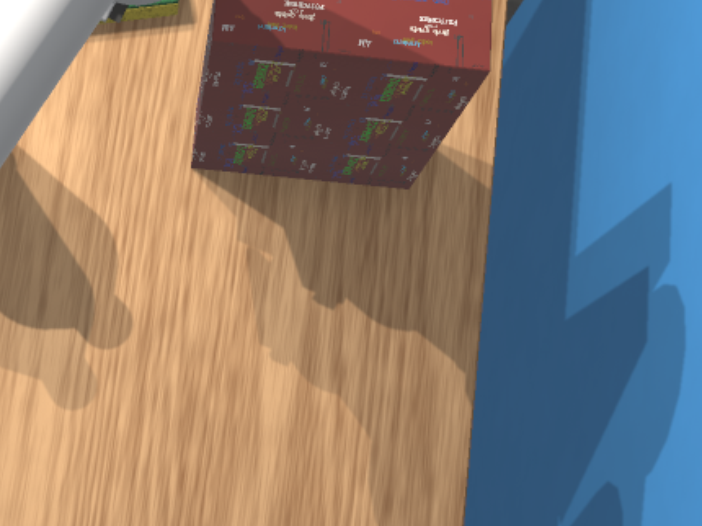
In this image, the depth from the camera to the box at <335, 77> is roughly 1.0 m.
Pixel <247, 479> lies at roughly 1.2 m from the camera.
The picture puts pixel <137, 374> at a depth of 1.2 m.
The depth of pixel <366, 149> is 1.2 m.
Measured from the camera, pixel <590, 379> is 1.4 m away.
